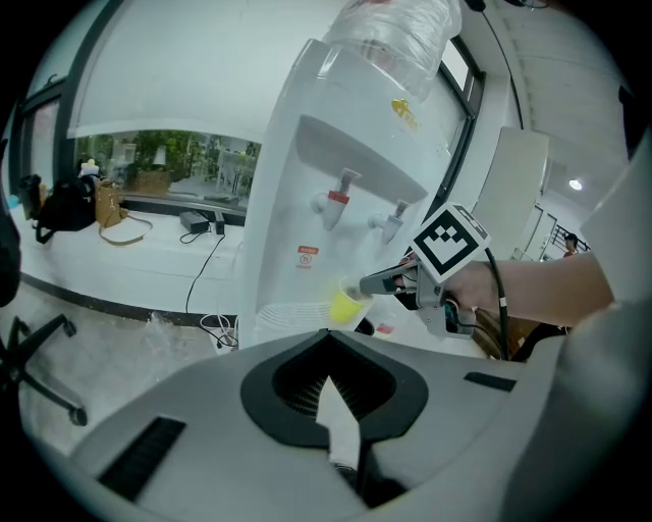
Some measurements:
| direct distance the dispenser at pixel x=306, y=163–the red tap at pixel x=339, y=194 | 6.1cm |
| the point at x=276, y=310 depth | 26.8cm |
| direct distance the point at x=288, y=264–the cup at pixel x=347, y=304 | 14.0cm |
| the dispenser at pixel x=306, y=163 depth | 17.2cm |
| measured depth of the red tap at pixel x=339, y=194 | 16.5cm |
